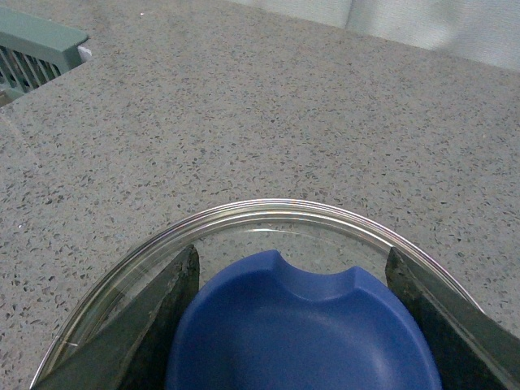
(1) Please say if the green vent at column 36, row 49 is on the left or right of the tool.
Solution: From what I can see, left.
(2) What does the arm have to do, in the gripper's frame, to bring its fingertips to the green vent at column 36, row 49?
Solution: Move 0.198 meters left, 0.042 meters up and 0.220 meters forward.
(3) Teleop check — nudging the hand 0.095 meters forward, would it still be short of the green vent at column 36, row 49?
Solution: Yes
